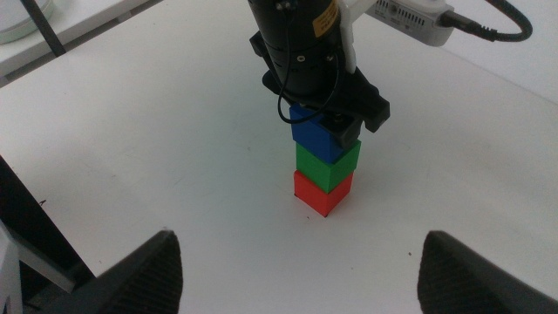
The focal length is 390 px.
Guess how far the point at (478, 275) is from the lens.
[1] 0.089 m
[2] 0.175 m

[1]

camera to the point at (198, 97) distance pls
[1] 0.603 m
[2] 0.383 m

[1]

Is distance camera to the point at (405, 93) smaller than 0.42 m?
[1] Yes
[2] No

[2]

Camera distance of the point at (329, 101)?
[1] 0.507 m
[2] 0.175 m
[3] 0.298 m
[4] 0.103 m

[3]

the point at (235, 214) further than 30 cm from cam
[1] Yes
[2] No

[1]

